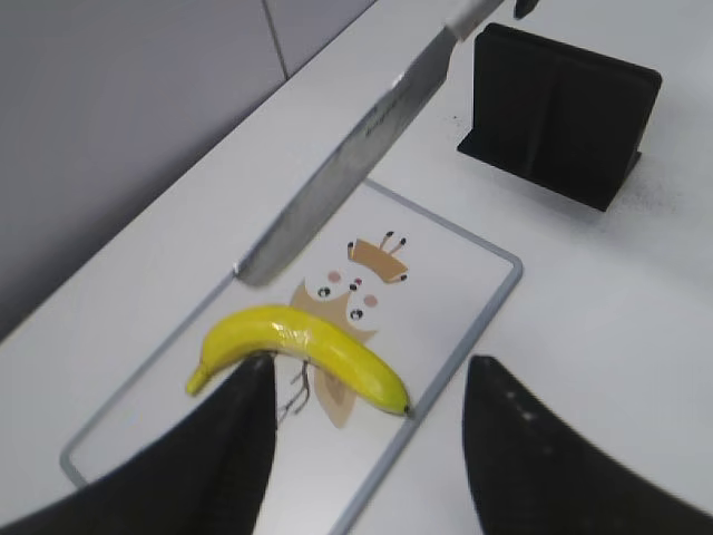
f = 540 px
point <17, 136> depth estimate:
45.3 centimetres
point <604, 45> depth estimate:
57.9 centimetres
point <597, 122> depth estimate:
44.2 centimetres
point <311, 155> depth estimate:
57.9 centimetres
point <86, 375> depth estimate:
49.5 centimetres
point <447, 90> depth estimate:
59.1 centimetres
